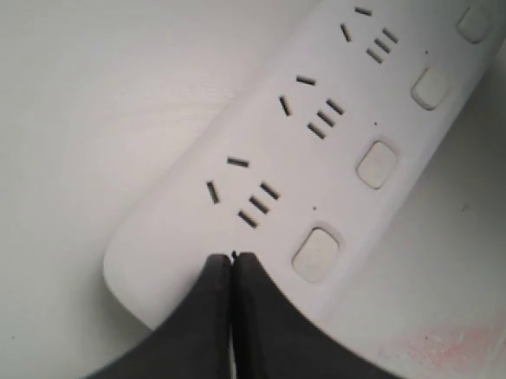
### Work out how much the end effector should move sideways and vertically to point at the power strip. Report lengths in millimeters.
25 millimetres right and 23 millimetres up

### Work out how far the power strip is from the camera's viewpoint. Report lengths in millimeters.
152 millimetres

